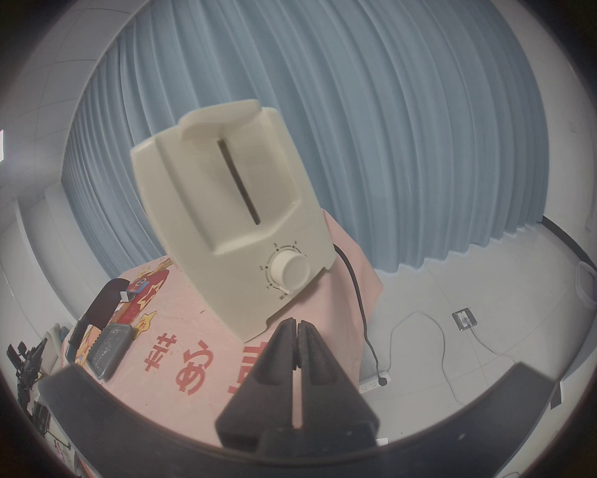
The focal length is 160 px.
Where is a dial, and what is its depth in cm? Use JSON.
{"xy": [288, 270], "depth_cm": 11.2}
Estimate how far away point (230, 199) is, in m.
0.10
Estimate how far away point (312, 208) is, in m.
0.14
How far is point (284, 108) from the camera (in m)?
0.62
